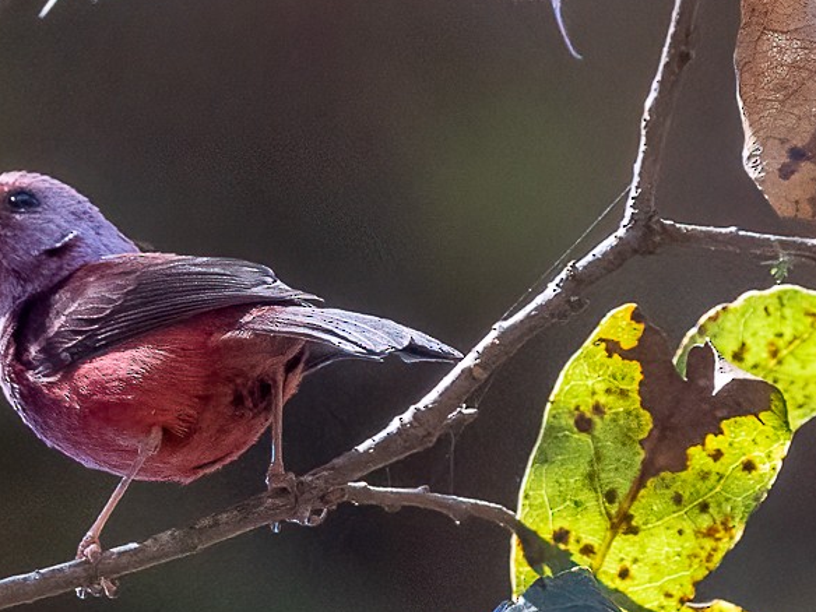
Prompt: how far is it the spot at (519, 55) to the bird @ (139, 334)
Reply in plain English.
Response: Best guess: 11.5 centimeters.

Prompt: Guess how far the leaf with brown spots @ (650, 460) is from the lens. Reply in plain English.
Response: 39.5 centimeters.

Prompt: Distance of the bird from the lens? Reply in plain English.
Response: 42.3 centimeters, roughly.

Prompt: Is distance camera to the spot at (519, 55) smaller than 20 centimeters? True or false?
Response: False

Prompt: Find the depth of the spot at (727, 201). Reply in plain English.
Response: It's roughly 47.4 centimeters from the lens.

